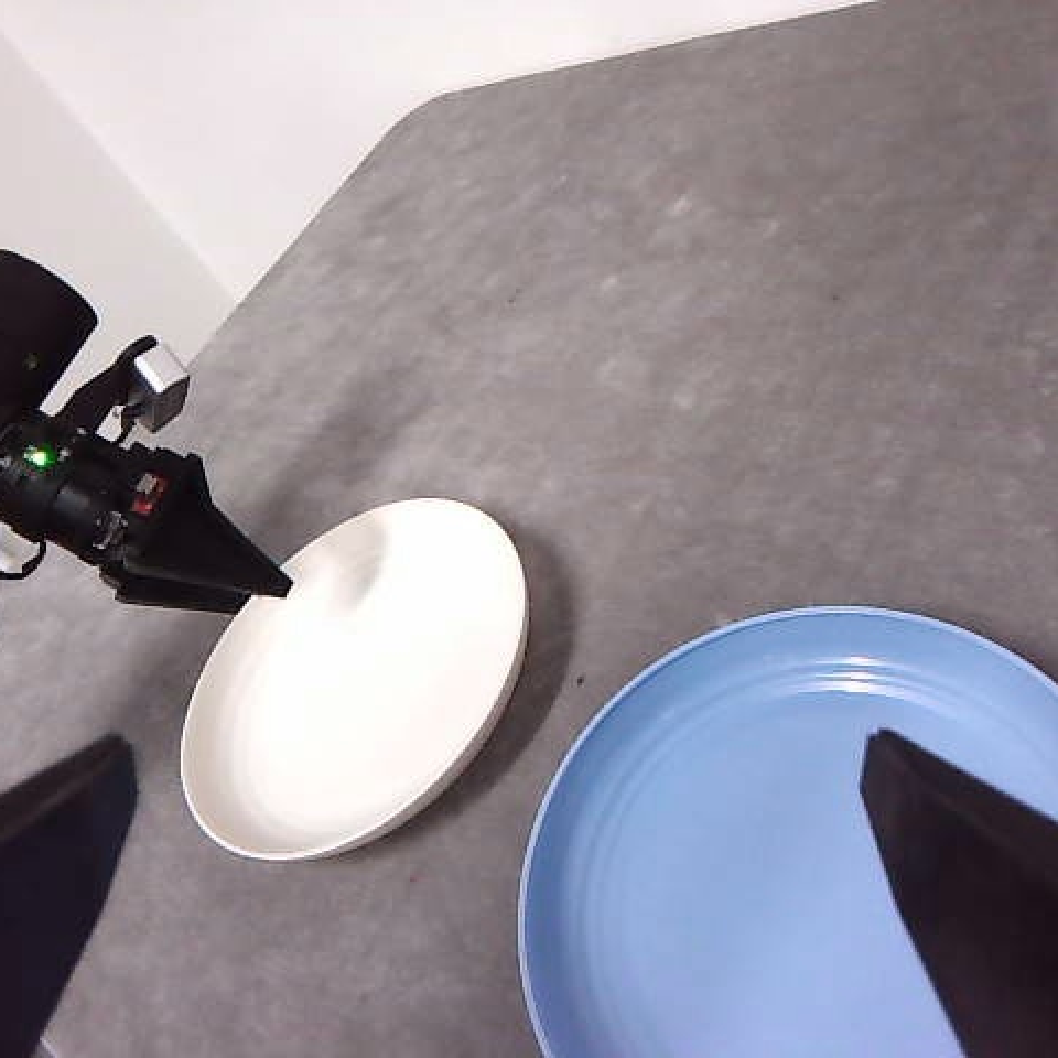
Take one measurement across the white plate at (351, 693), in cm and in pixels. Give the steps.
True size ~ 19.2 cm
Edge pixels: (213, 836), (502, 532)
Apparent size = sqrt((502 - 213)**2 + (836 - 532)**2) = 419 px
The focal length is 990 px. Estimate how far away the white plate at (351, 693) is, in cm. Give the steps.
Depth = focal length * true size / apparent size = 990 * 19.2 / 419 = 45.4 cm
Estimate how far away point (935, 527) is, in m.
0.395
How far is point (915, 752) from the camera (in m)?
0.113
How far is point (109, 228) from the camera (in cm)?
139.5
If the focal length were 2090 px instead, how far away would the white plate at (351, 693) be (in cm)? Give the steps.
Depth = focal length * true size / apparent size = 2090 * 19.2 / 419 = 95.8 cm
